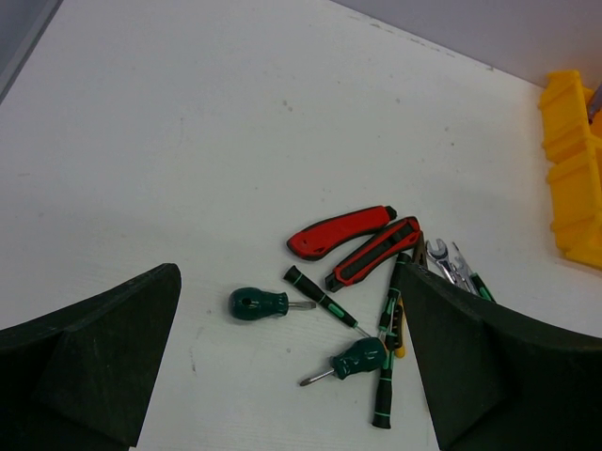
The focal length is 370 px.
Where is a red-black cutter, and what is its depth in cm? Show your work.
Location: (400, 235)
Endpoints: (365, 243), (379, 264)
Size in pixels = √((379 − 365)² + (264 − 243)²) = 25 px
Physical size ≈ 3.0 cm
Depth = focal length × physical size ÷ size in pixels = 370 × 3.0 ÷ 25 = 44.4 cm
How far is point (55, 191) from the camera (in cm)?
36.9
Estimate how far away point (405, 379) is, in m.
0.410
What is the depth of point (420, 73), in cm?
59.3
